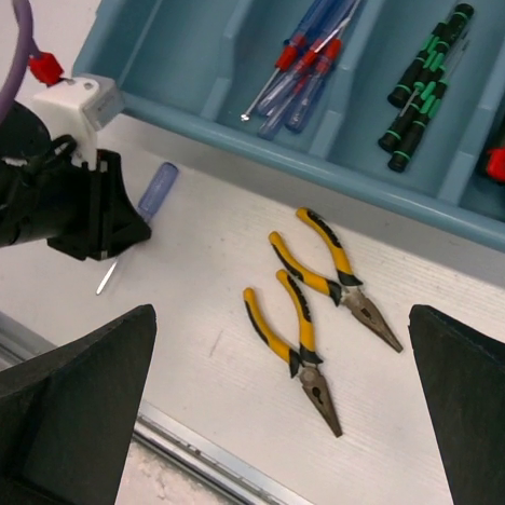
<question>If a crop box centered on the blue-and-red screwdriver at (325, 2) were slid until it was centered on the blue screwdriver at (159, 187), would it slide left or right? Answer in JSON.</question>
<answer>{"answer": "left"}</answer>
<question>If horizontal pixel positions are counted from the image's left edge, is the blue screwdriver at (159, 187)'s value larger or smaller than the gripper's? Answer in JSON.</question>
<answer>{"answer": "smaller"}</answer>
<question>Scanning this photo from bottom to top, which do you reach first, the blue screwdriver at (159, 187) or the pliers at (303, 359)? Answer in JSON.</question>
<answer>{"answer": "the pliers"}</answer>
<question>To get closer to the blue-and-red screwdriver at (325, 2), which way should the gripper slide sideways in the camera's view, left or right? Answer in JSON.</question>
<answer>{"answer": "right"}</answer>
<question>In OpenGL-style texture coordinates with v = 0 at the bottom of the image, which has the smaller v, the pliers at (303, 359) or the blue-and-red screwdriver at (325, 2)? Answer in JSON.</question>
<answer>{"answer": "the pliers"}</answer>
<question>If this photo were flipped upside down, would the blue screwdriver at (159, 187) appear above the blue-and-red screwdriver at (325, 2)? Answer in JSON.</question>
<answer>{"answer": "yes"}</answer>
